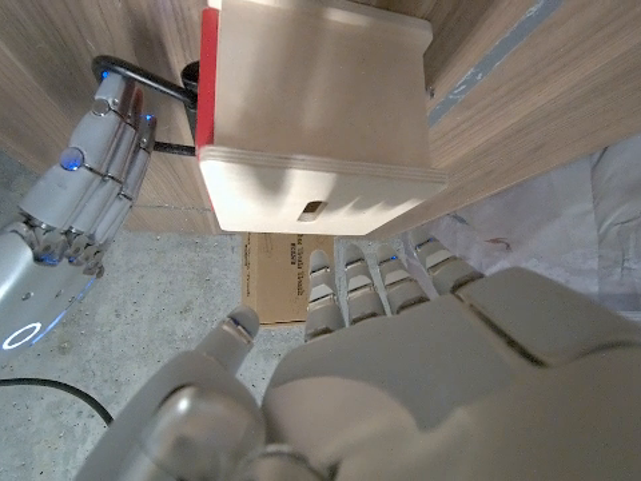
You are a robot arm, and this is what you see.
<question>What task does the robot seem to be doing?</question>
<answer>Handling a wooden box</answer>
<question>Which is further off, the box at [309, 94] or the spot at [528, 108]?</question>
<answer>the spot at [528, 108]</answer>
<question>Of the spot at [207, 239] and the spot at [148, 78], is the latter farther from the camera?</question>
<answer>no</answer>
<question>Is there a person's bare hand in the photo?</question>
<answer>No, only robot hands can be seen.</answer>
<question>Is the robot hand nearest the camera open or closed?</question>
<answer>Open</answer>
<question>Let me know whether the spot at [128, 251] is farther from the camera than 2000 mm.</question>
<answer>no</answer>
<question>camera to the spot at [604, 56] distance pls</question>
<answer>238 mm</answer>
